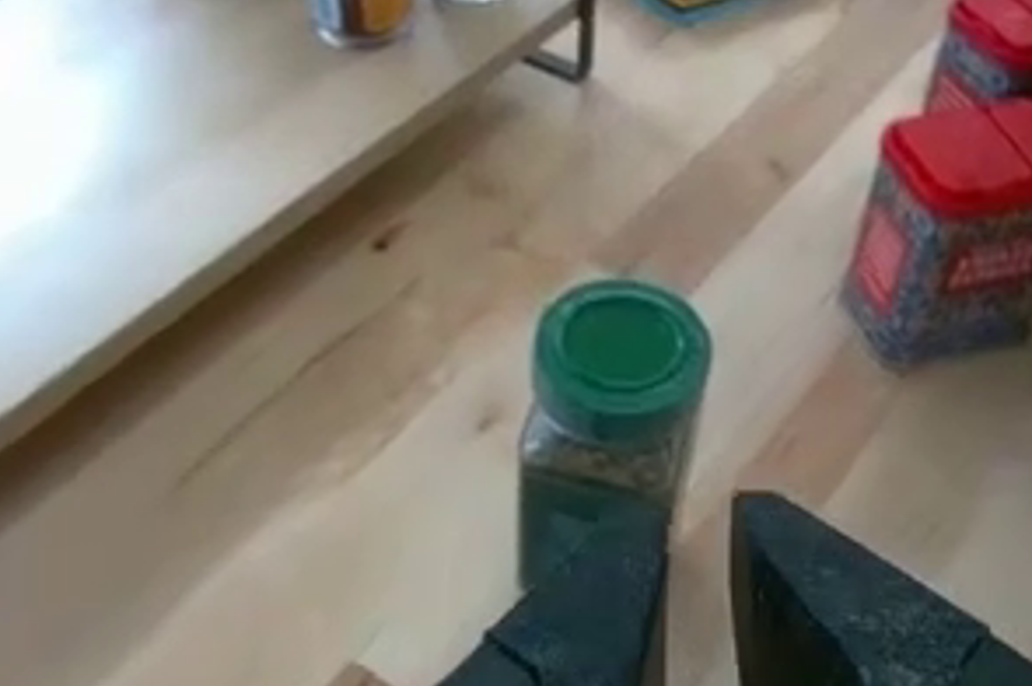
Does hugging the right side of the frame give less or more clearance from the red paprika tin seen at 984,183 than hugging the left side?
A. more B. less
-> B.
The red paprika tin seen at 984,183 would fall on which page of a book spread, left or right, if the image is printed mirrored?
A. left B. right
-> A.
